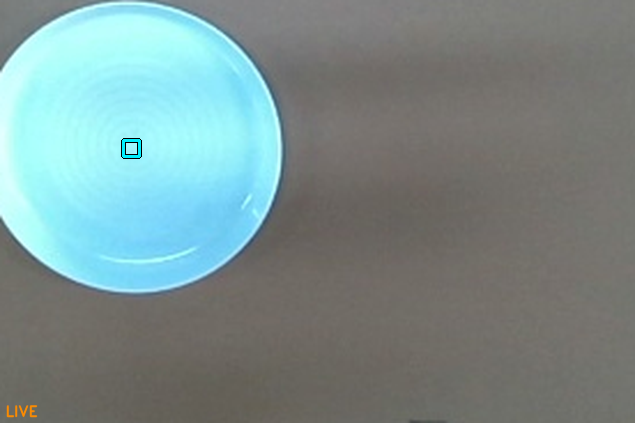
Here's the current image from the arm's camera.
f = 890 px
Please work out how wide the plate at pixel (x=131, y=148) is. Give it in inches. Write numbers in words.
seven inches

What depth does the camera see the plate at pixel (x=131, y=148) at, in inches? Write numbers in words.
twenty-two inches

